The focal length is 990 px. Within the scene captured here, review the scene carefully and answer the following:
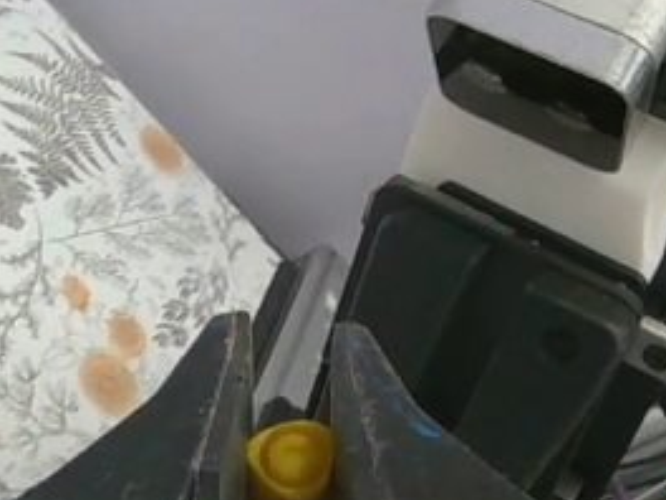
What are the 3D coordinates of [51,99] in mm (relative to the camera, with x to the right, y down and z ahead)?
(-182, -97, 632)

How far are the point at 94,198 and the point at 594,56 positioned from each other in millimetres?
484

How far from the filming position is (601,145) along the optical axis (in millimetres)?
195

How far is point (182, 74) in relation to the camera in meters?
0.743

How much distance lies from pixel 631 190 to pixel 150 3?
0.580m

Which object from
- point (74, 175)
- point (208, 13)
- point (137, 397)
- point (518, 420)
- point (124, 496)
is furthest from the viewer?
point (208, 13)

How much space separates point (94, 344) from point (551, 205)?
1.273 ft

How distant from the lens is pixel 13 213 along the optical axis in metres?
0.552

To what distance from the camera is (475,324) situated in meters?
0.204

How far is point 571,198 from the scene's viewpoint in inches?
8.14

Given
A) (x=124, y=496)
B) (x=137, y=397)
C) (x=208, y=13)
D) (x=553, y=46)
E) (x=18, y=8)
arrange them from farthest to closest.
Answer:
(x=208, y=13)
(x=18, y=8)
(x=137, y=397)
(x=553, y=46)
(x=124, y=496)

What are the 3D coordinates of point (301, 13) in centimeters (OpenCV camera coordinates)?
(-2.3, -16.9, 70.5)

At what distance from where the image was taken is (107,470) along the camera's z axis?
0.287 ft

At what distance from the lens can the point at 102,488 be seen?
8.3 centimetres

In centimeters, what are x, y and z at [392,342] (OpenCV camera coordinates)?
(1.2, 1.9, 20.5)

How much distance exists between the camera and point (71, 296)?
55.3 centimetres

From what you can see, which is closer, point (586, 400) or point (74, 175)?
point (586, 400)

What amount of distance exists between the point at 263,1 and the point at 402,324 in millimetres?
541

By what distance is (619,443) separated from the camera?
221 mm

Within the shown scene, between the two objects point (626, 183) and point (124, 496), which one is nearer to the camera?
point (124, 496)

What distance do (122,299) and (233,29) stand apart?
23.9cm

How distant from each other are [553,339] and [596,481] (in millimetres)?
50
